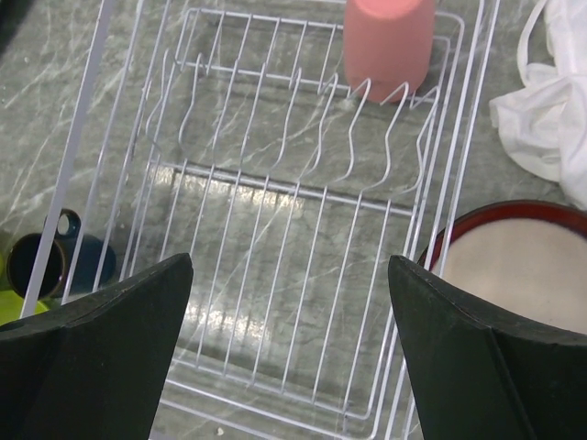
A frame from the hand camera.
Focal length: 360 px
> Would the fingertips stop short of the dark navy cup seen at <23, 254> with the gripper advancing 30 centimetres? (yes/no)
no
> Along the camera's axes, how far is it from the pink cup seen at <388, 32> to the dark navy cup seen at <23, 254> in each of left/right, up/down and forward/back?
left: 33.0 centimetres, then down: 16.7 centimetres, then forward: 9.0 centimetres
